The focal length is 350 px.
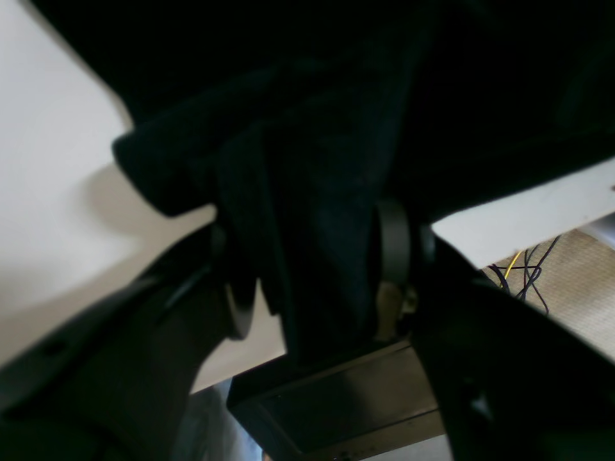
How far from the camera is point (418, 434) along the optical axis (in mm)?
568

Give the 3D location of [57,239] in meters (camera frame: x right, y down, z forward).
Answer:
(-0.089, 0.003, 0.126)

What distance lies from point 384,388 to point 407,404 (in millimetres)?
51

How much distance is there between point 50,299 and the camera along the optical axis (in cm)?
13.9

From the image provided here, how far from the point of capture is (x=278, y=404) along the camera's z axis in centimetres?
55.7

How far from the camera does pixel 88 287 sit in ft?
0.44

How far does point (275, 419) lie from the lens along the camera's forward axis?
0.57 metres

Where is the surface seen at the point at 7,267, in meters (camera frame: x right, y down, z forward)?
(-0.112, 0.014, 0.133)

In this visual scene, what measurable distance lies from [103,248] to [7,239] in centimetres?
3.4

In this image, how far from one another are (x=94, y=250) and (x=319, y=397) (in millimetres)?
500

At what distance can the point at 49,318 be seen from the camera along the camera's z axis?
5.64 inches

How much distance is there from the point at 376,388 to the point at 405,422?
0.300 feet

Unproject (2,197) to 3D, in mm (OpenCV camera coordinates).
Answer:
(-102, -11, 119)

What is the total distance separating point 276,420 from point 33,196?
0.56m

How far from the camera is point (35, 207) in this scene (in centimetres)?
12.0

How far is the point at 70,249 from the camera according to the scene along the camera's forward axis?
12.8 cm

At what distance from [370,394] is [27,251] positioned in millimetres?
520

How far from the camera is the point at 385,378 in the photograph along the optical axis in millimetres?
521
